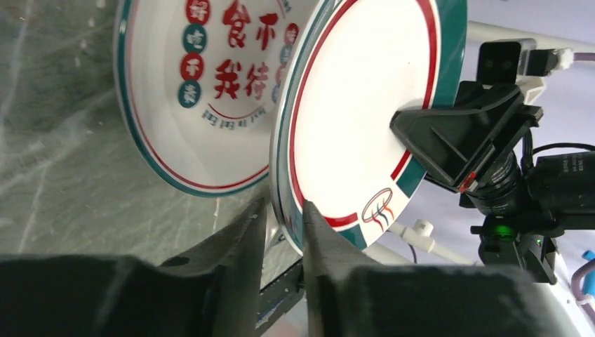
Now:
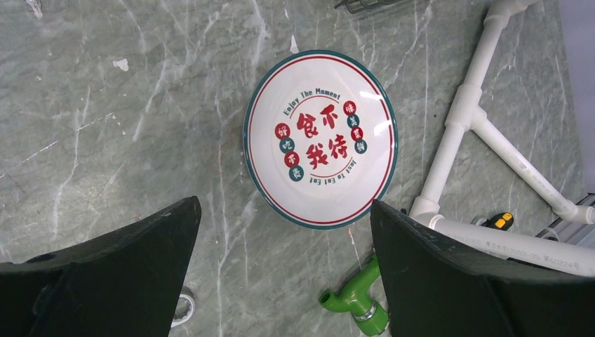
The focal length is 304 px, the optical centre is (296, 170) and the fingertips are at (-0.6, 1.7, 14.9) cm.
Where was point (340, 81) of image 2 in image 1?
out of view
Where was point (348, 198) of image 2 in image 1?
[239, 158]
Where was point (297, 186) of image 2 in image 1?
[183, 115]
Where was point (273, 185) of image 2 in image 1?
[148, 97]
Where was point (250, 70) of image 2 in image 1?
out of view
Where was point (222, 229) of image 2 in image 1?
out of view
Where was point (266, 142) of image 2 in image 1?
[167, 13]
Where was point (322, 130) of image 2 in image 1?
[250, 46]
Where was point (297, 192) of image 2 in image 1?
[179, 125]
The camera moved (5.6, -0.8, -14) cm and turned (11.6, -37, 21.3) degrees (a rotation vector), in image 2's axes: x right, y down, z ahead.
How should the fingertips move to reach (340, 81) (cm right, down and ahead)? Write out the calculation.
Match in image 1: out of view, so can't triangulate
Depth ≈ 36.2 cm
Right of the camera = (x - centre x) · depth / focal length = (340 - 296) · 36.2 / 304 = 5.2 cm
Down from the camera = (y - centre y) · depth / focal length = (81 - 170) · 36.2 / 304 = -10.6 cm
Offset = (right, down, depth) - fingertips = (5.2, -10.6, 36.2) - (-0.6, 1.7, 14.9) = (5.8, -12.3, 21.3) cm
Is that point where the fingertips would close? no
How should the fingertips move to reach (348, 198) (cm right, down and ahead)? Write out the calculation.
Match in image 1: (239, 158)
Lens distortion: small
Without the rotation = (239, 158) rotated by (-11.6, 37, -21.3) degrees = (456, 206)
Parallax in x = 456 - 348 = 108 px
Pixels from centre = 456 - 296 = 160 px
Depth = (focal length · move right - pixels from centre · move ahead) / parallax = (304 · 5.6 - 160 · (-14)) / 108 = (1702.4 - (-2240)) / 108 = 3942.4 / 108 = 36.5 cm
Right of the camera = (x - centre x) · depth / focal length = (348 - 296) · 36.5 / 304 = 6.2 cm
Down from the camera = (y - centre y) · depth / focal length = (198 - 170) · 36.5 / 304 = 3.4 cm
Offset = (right, down, depth) - fingertips = (6.2, 3.4, 36.5) - (-0.6, 1.7, 14.9) = (6.8, 1.7, 21.6) cm
Is that point where the fingertips would close? no
